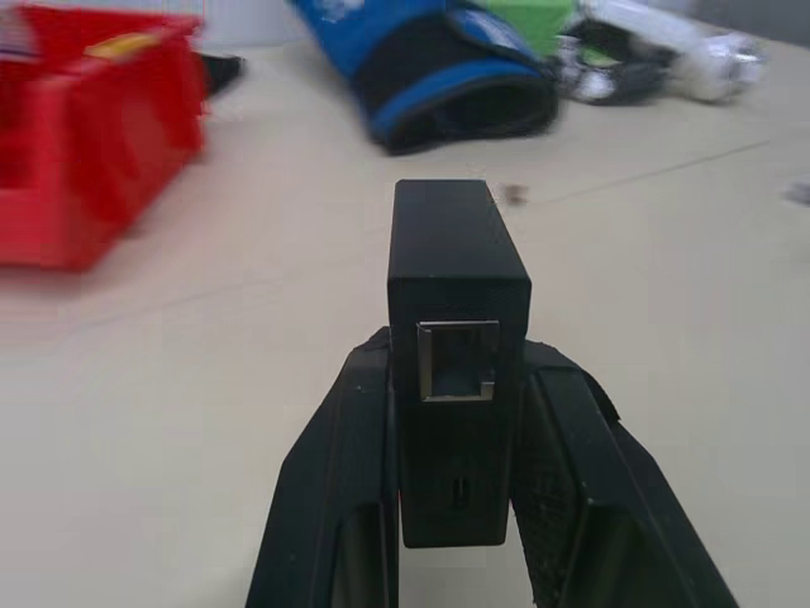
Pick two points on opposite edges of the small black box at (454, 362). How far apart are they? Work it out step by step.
Physical size ≈ 1.8 cm
Endpoints: (392, 364), (521, 361)
Size in pixels = sqrt((521 - 392)^2 + (364 - 361)^2) = 129 px
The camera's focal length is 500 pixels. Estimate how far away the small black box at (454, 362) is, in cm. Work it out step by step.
Distance = focal length * physical size / size in pixels = 500 * 1.8 / 129 = 7.0 cm
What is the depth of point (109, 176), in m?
0.235
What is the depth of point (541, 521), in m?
0.070
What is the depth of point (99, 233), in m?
0.234
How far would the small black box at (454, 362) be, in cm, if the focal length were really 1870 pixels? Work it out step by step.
Distance = focal length * physical size / size in pixels = 1870 * 1.8 / 129 = 26.1 cm
